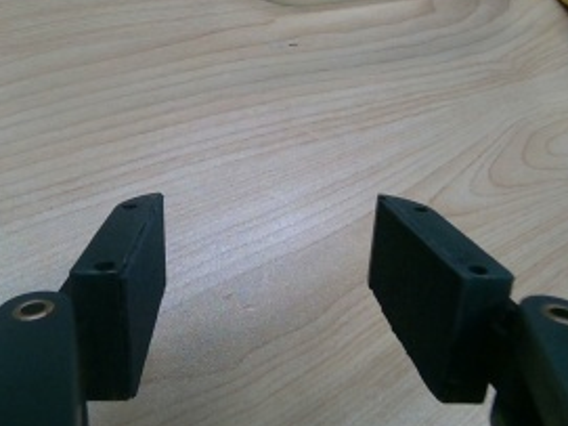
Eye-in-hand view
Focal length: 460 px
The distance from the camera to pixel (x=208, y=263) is 137 millimeters.
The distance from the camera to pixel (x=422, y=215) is 93 millimeters.
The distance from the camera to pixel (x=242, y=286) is 136 millimeters.
